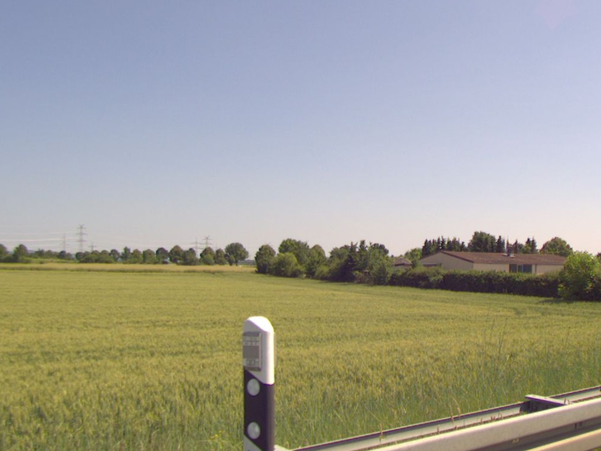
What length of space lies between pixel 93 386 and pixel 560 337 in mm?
13294

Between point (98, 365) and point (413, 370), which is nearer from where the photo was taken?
point (413, 370)

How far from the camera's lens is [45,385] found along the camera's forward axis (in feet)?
34.0

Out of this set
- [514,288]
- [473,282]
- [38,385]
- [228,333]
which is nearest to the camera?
[38,385]

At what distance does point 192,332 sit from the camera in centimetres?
2166

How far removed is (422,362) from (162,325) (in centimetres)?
1421

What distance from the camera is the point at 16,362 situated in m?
14.1

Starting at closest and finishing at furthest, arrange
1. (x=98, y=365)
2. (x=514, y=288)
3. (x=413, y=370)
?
1. (x=413, y=370)
2. (x=98, y=365)
3. (x=514, y=288)

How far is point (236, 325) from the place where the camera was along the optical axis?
2490 centimetres

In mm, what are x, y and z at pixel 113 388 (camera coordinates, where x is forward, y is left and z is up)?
(9631, 2751, -2346)

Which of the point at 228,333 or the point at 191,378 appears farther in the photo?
the point at 228,333

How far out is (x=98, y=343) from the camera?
1857 centimetres

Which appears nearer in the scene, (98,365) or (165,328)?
(98,365)

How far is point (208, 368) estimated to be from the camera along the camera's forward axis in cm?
1169

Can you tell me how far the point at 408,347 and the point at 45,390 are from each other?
8577mm

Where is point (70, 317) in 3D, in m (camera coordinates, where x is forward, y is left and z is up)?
(27.07, 9.37, -3.68)

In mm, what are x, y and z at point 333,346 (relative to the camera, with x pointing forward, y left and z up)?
(17063, -911, -3164)

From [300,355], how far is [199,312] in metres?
17.3

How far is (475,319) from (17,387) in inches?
850

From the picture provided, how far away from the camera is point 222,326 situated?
23.6 metres

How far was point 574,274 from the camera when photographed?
4867 centimetres

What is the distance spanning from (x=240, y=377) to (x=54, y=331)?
42.3 ft

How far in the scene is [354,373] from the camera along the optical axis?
11.4 metres
